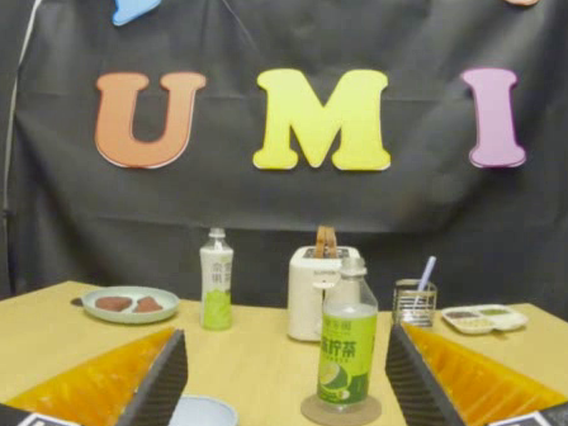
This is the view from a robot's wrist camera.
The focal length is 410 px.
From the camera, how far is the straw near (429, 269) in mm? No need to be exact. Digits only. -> 769
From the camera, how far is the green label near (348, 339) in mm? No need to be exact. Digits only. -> 411
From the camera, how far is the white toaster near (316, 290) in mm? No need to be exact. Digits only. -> 663
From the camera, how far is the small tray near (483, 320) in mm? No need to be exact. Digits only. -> 690
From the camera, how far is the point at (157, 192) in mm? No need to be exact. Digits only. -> 989
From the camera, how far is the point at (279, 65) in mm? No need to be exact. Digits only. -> 987
